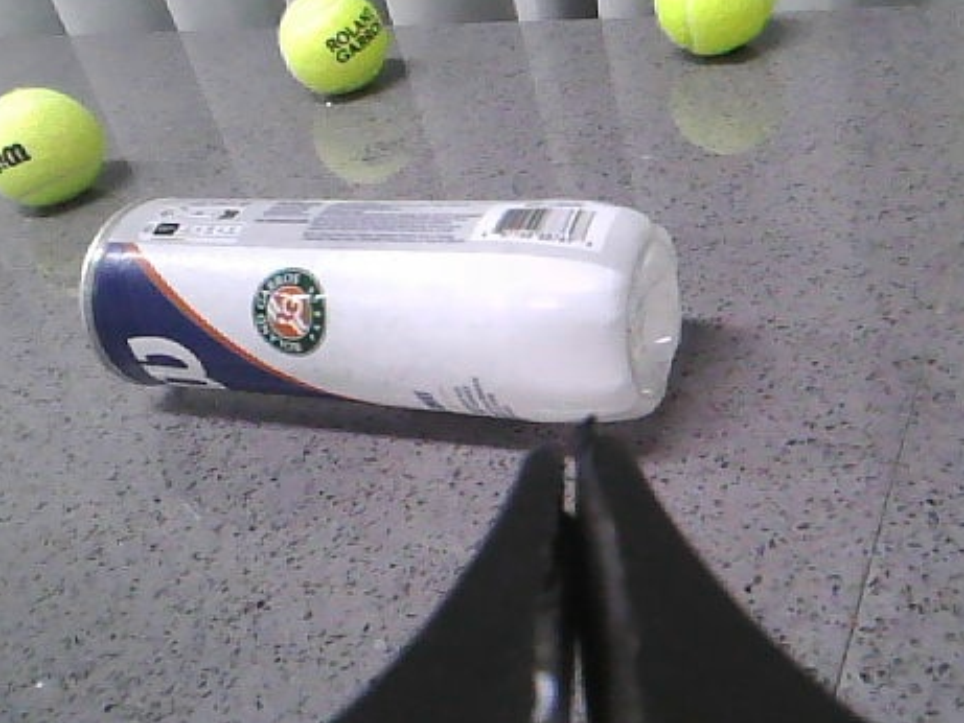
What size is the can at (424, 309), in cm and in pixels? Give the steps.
Actual size ≈ 21.6 cm
Endpoints: (82, 307), (680, 312)
Size in pixels = √((680 - 82)² + (312 - 307)²) = 598 px
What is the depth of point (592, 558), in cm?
8.8
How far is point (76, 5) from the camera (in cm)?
95.8
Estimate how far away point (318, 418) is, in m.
0.381
